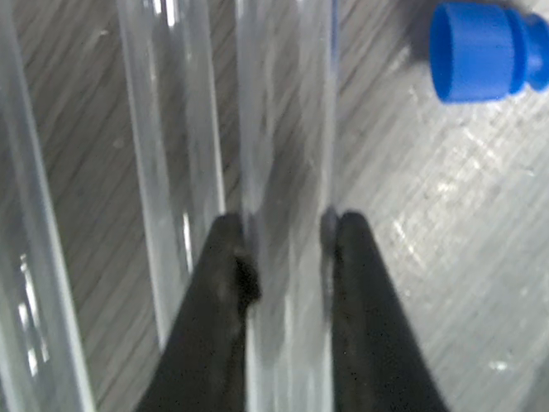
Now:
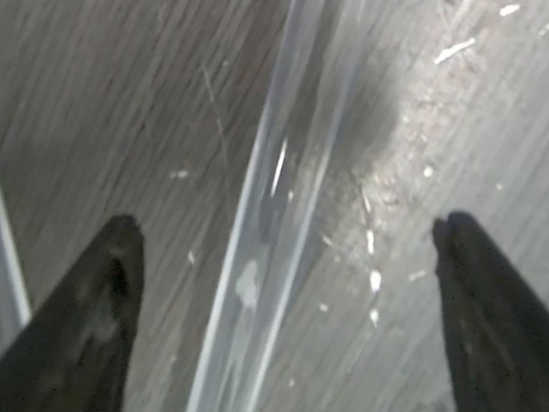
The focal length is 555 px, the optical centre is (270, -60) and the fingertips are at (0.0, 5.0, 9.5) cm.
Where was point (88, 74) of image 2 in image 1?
[431, 258]
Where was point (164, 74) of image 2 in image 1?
[506, 268]
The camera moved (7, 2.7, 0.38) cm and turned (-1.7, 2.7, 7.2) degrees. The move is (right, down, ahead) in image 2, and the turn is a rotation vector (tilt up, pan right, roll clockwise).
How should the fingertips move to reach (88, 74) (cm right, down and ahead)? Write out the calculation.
Match in image 1: (431, 258)
Lens distortion: small
Corrected for the turn = (431, 258) rotated by (1.7, -2.7, -7.2) degrees = (437, 212)
Parallax in x = 437 - 88 = 349 px
Pixels from centre = 437 - 270 = 167 px
Depth = (focal length * move right - pixels from centre * move ahead) / parallax = (555 * 7 - 167 * 0.38) / 349 = (3885 - 63.46) / 349 = 3821.54 / 349 = 10.9 cm
Right of the camera = (x - centre x) * depth / focal length = (88 - 270) * 10.9 / 555 = -3.6 cm
Down from the camera = (y - centre y) * depth / focal length = (74 - (-60)) * 10.9 / 555 = 2.6 cm
From the fingertips = (right, down, depth) - fingertips = (-3.6, 2.6, 10.9) - (0.0, 5.0, 9.5) = (-3.6, -2.4, 1.4) cm
If I closed now, would that point be between the fingertips? no
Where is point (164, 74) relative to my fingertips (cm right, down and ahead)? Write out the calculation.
Match in image 1: (506, 268)
Lens distortion: small
Corrected for the turn = (506, 268) rotated by (1.7, -2.7, -7.2) degrees = (509, 211)
Parallax in x = 509 - 164 = 345 px
Pixels from centre = 509 - 270 = 239 px
Depth = (focal length * move right - pixels from centre * move ahead) / parallax = (555 * 7 - 239 * 0.38) / 345 = (3885 - 90.82) / 345 = 3794.18 / 345 = 11.0 cm
Right of the camera: about -2.1 cm
Down from the camera: about 2.5 cm
From the fingertips = (right, down, depth) - fingertips = (-2.1, 2.5, 11.0) - (0.0, 5.0, 9.5) = (-2.1, -2.5, 1.5) cm
If I closed now, would that point be between the fingertips? no
